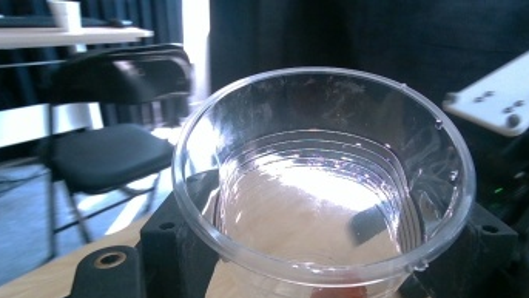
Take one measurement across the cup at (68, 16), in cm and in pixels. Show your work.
True span ≈ 9.0 cm
Endpoints: (53, 16), (79, 16)
Apparent span = 79 - 53 = 26 px
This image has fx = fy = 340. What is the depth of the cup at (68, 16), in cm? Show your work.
Depth = focal length * true span / apparent span = 340 * 9.0 / 26 = 117.7 cm
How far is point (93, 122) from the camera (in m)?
1.693
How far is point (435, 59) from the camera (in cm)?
110.5
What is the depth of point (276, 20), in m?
1.405
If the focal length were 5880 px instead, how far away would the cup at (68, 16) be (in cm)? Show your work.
Depth = focal length * true span / apparent span = 5880 * 9.0 / 26 = 2035.4 cm
